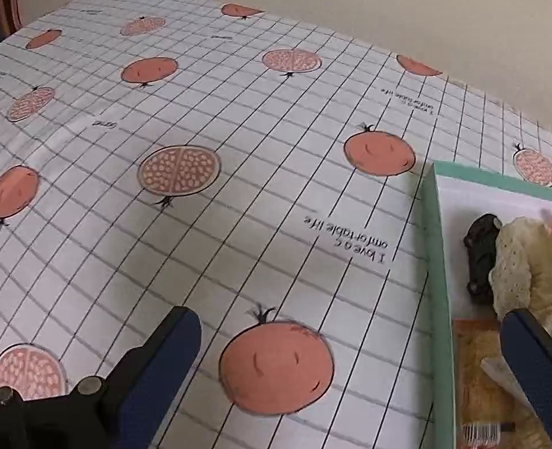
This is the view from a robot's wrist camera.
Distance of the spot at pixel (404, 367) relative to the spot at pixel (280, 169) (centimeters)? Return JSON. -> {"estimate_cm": 18.6}
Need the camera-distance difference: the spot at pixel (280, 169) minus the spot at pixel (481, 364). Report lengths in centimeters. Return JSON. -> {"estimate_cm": 12.1}
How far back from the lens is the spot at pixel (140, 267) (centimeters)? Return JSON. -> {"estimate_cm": 24.2}
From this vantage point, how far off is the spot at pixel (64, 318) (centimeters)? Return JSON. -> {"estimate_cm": 21.5}
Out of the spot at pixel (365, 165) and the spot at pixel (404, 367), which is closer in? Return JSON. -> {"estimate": "spot at pixel (404, 367)"}
